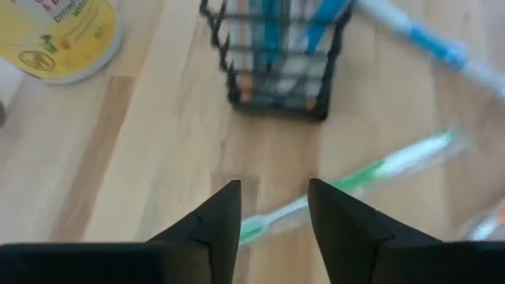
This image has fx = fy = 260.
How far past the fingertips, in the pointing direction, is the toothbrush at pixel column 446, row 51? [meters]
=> 0.125 meters.
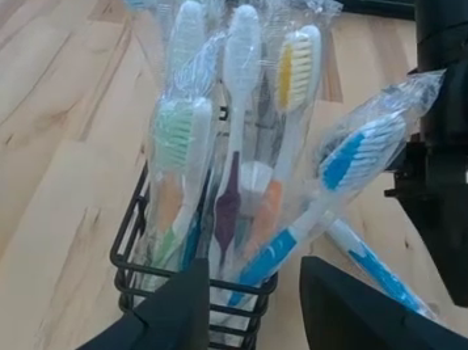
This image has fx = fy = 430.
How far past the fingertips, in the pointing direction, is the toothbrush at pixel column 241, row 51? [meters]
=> 0.065 meters.
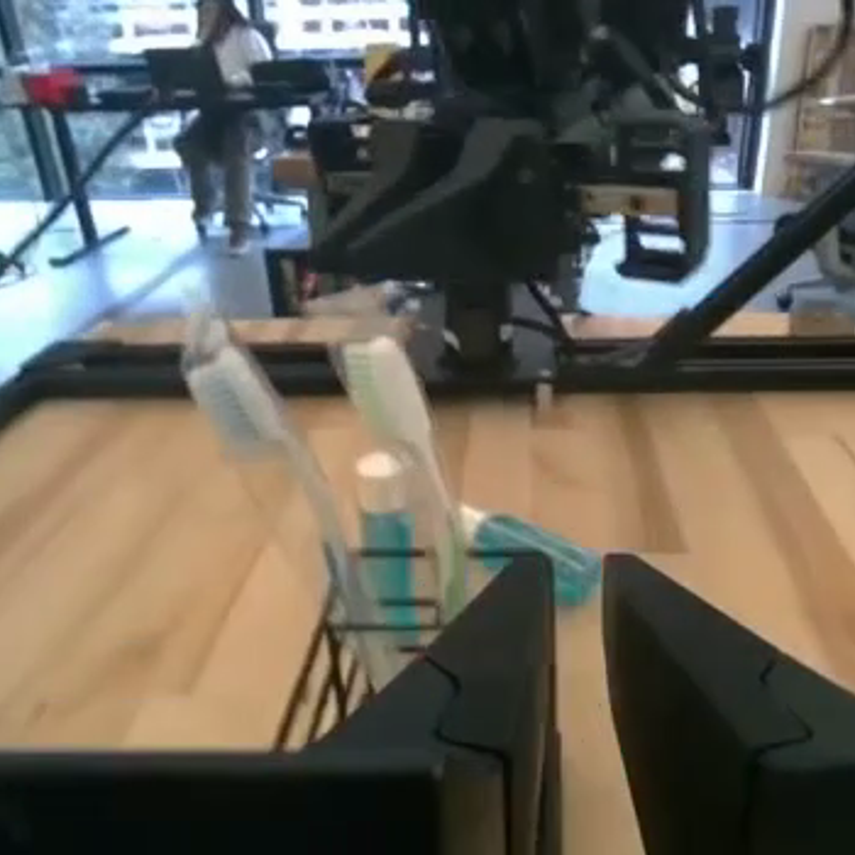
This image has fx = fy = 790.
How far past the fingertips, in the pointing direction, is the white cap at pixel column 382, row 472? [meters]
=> 0.102 meters.
